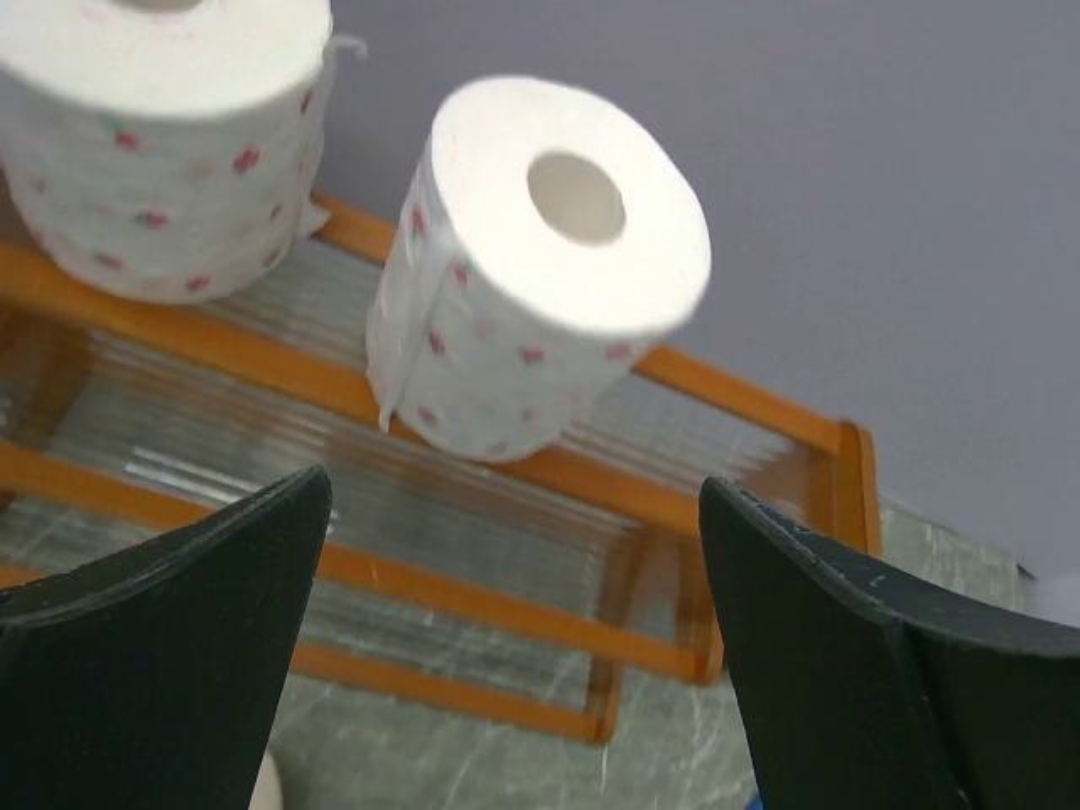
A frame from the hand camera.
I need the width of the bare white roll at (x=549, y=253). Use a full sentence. For the bare white roll at (x=549, y=253), the width is 3.9 inches.
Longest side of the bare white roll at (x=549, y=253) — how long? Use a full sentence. The true length of the bare white roll at (x=549, y=253), not its pixel size, is 6.0 inches.
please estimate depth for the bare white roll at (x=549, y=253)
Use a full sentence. The camera sees the bare white roll at (x=549, y=253) at a depth of 8.3 inches.
